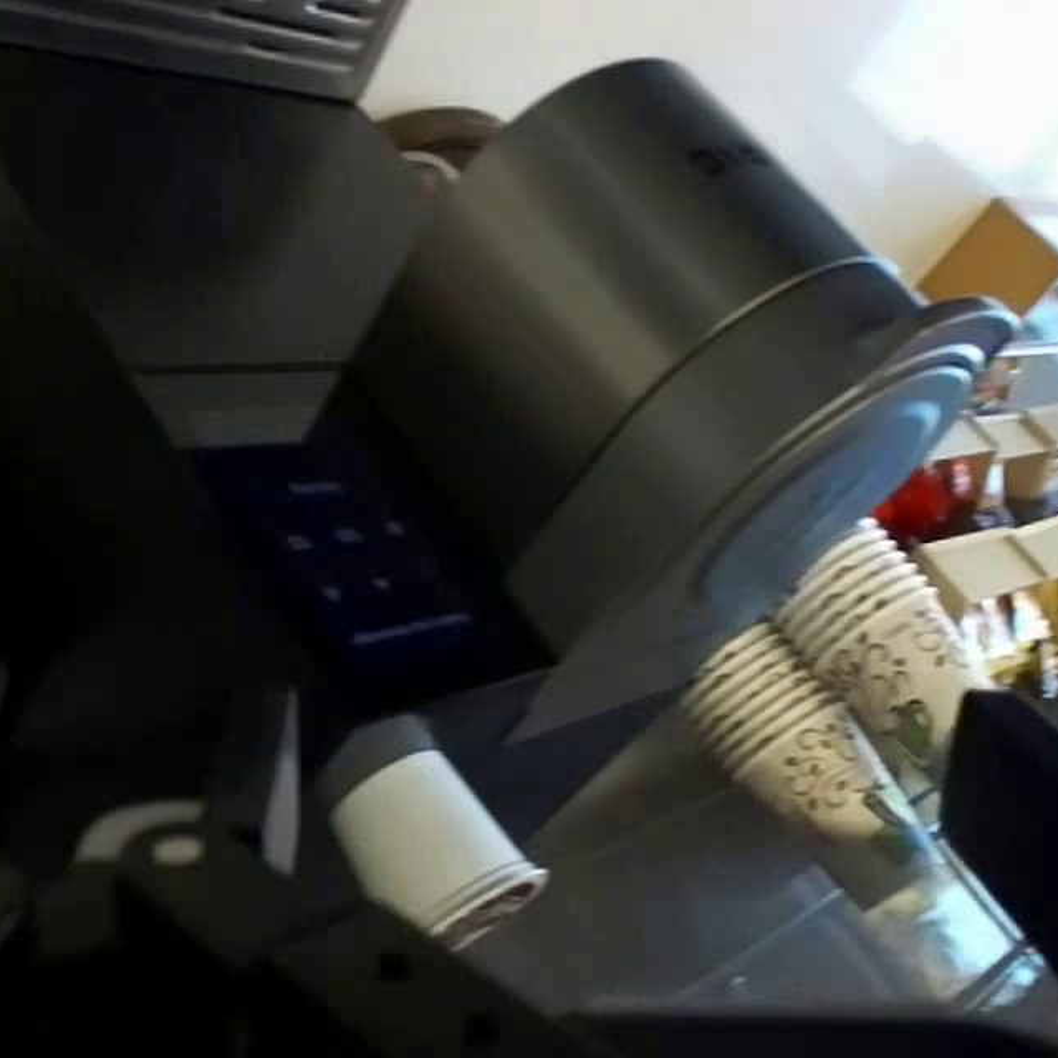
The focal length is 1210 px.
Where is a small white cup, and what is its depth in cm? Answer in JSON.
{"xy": [429, 827], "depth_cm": 32.2}
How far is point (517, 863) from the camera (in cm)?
32.4
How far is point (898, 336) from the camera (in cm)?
30.3
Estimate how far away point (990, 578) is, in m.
0.837
